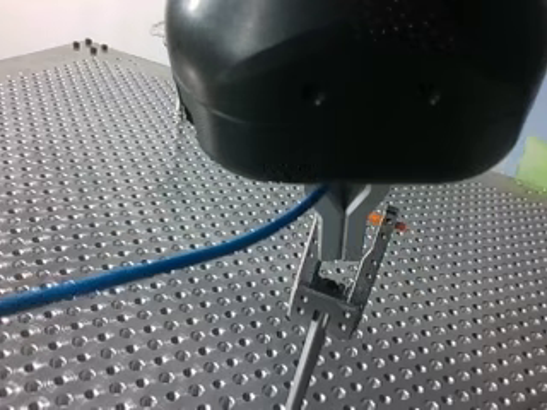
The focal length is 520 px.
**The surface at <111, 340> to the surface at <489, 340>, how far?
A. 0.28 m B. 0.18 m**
A

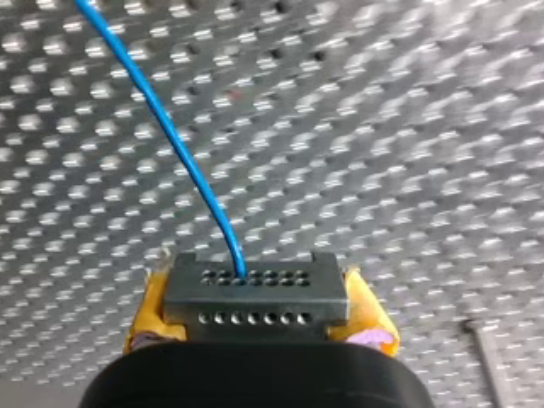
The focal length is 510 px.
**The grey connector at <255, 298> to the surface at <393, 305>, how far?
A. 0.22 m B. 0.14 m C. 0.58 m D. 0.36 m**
A

